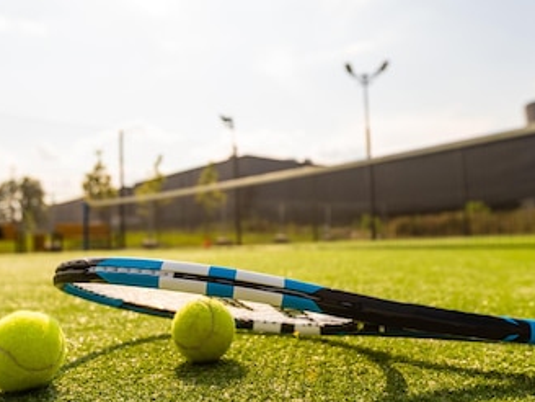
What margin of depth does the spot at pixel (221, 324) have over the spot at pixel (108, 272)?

2.9 in.

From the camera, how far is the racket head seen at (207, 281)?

17.4 in.

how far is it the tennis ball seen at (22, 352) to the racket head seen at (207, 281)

6.4 in.

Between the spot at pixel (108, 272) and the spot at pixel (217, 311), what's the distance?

4.9 in.

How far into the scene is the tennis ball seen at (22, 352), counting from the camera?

18.1 in.

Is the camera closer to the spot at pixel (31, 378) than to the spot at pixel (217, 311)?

Yes.

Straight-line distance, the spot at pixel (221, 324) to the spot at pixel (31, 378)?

6.9 in.

